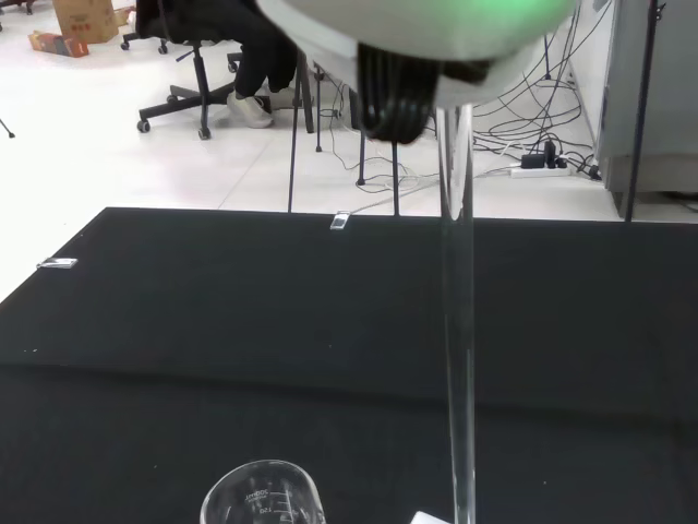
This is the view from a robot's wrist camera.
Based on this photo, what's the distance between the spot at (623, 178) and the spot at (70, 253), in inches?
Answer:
about 77.0in
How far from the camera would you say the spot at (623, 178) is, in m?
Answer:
about 2.295m
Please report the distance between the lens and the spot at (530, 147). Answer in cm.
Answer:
about 284.2cm
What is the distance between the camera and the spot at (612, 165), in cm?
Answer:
about 228.7cm
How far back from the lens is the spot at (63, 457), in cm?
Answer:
about 55.2cm
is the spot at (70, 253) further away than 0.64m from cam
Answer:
yes
